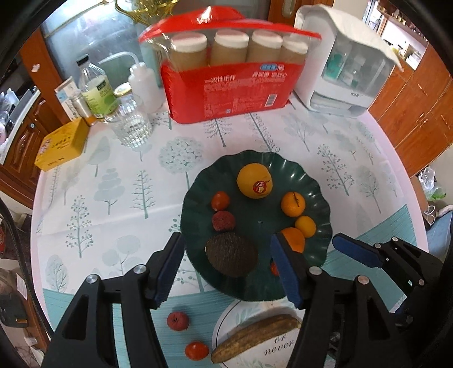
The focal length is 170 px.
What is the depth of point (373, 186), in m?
0.32
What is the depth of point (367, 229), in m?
0.28
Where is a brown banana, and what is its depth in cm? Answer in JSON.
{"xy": [254, 337], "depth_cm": 17.7}
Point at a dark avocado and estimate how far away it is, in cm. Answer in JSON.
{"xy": [232, 255], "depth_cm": 19.8}
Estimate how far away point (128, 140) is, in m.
0.31
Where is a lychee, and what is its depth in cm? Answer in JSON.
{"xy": [223, 221], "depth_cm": 24.5}
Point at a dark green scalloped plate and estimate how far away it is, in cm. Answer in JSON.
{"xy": [317, 195], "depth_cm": 27.6}
